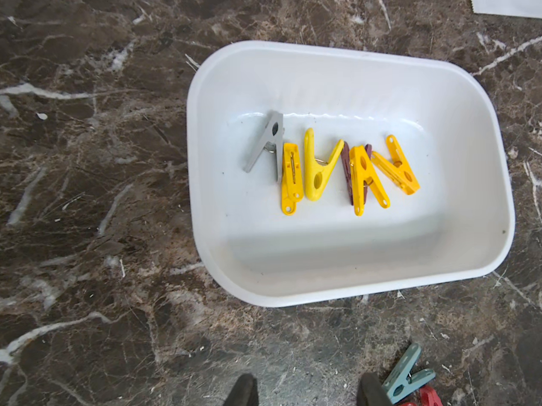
Input: Which direction, right or left, do you sweep the half-hidden pale teal plastic clothespin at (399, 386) to get it closer to the gripper, as the camera sees it?
Output: Left.
Input: Is the gripper's left side, from the camera's view, the side facing the half-hidden pale teal plastic clothespin?
Output: No.
